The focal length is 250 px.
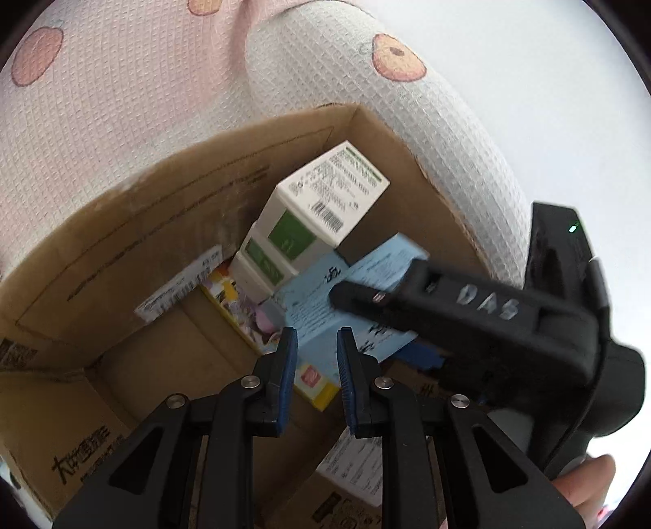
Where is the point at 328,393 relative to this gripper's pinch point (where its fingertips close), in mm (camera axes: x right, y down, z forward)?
(9, 102, 133)

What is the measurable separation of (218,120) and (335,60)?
16.2 centimetres

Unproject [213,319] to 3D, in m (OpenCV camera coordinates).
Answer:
(-0.108, 0.047, 0.234)

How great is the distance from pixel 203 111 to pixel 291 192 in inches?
8.82

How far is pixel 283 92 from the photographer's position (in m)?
0.220

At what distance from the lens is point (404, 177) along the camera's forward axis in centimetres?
18.9

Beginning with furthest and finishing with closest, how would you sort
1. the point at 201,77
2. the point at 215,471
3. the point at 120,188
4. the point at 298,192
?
the point at 201,77 → the point at 298,192 → the point at 120,188 → the point at 215,471

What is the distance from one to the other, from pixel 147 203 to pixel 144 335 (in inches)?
6.98

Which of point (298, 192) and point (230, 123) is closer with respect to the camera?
point (298, 192)

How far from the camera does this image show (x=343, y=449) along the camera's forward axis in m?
0.191

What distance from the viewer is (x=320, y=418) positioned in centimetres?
26.3

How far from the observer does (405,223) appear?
0.210 metres

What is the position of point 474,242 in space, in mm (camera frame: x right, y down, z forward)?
(134, -27, 188)

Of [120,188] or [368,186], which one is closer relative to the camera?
[120,188]

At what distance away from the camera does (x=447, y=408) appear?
62mm

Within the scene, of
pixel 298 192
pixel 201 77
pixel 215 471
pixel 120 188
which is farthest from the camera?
pixel 201 77

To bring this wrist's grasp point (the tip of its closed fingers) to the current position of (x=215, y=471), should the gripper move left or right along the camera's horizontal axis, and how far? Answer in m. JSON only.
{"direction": "left", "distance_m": 0.024}

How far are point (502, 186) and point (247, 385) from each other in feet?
0.971

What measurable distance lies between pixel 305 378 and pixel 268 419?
0.206m

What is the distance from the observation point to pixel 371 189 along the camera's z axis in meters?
0.175

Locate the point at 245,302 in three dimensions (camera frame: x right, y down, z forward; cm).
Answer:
(-7.4, 2.9, 24.0)

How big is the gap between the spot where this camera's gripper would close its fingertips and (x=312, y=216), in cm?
6.9

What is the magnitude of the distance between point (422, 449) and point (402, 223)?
0.192m

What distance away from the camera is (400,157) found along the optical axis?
0.181m

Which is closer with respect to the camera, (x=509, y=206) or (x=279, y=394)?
(x=279, y=394)

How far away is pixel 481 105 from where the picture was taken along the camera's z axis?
215 millimetres

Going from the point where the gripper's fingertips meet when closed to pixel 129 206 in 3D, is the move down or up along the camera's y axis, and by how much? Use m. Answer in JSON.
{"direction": "up", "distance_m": 0.063}
